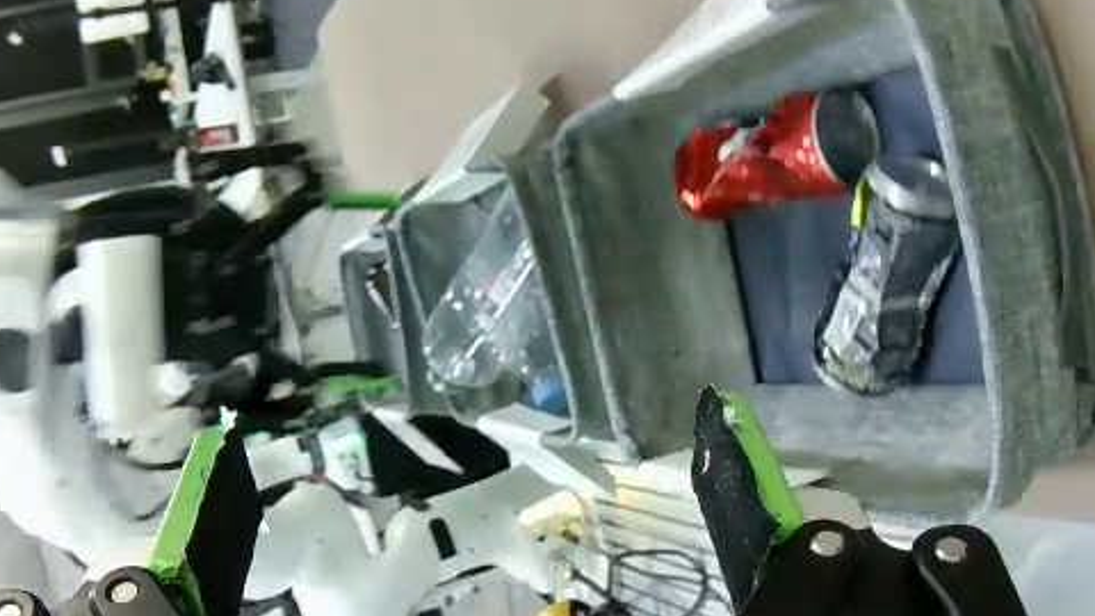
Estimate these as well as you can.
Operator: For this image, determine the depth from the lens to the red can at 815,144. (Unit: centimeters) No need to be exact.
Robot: 37
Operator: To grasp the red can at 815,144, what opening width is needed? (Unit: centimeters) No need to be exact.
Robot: 5
